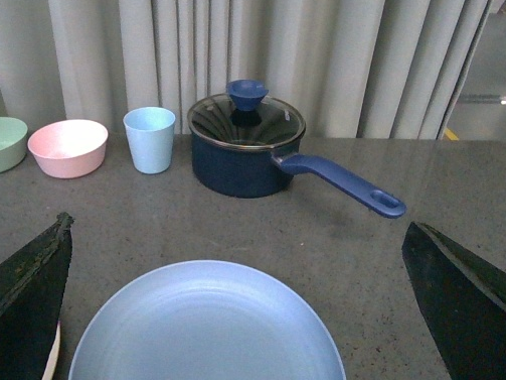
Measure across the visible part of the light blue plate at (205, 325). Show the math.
True size ~ 20.8 cm
Edges: (92, 320), (321, 320)
Size in the image = 321 - 92 = 229 px
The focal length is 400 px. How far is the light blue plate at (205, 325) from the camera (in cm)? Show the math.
Distance from the camera = focal length * true size / size in the image = 400 * 20.8 / 229 = 36.3 cm
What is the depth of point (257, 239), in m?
0.491
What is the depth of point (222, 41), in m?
0.626
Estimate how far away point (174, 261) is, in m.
0.457
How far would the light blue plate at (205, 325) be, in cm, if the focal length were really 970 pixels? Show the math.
Distance from the camera = focal length * true size / size in the image = 970 * 20.8 / 229 = 88.1 cm
